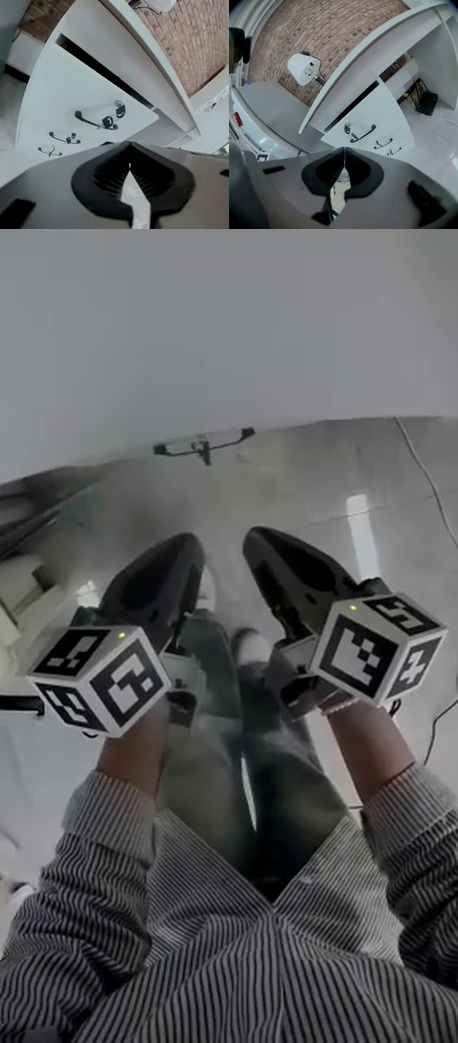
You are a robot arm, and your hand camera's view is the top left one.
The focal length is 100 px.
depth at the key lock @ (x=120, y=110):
19 cm
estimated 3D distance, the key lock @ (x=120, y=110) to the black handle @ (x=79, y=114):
8 cm
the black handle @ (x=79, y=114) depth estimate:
20 cm
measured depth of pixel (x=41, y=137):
35 cm
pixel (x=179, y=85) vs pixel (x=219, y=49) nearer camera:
pixel (x=179, y=85)
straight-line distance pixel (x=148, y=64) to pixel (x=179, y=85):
8 cm
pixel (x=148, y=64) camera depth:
19 cm
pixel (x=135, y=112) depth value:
24 cm
